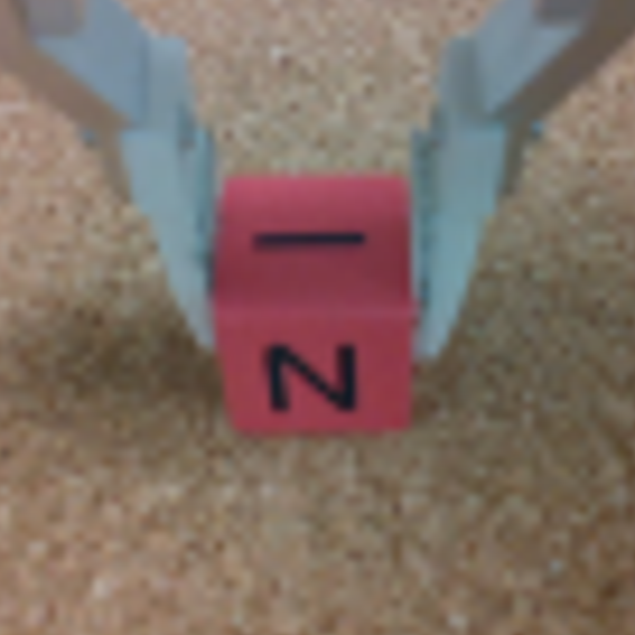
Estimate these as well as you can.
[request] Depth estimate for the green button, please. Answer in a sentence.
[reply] I'd need a view that shows the green button, and this one doesn't.
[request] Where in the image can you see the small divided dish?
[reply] I don't see the small divided dish anywhere in the frame.
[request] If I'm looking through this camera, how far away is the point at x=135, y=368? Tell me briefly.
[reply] Around 204 millimetres.
